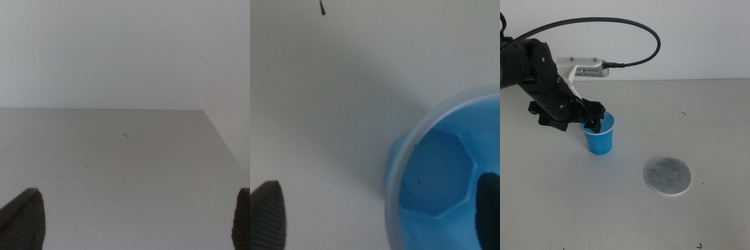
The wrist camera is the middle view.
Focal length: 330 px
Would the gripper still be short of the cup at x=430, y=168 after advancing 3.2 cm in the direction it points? Yes
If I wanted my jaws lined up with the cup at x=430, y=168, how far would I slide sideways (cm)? 2.7 cm right
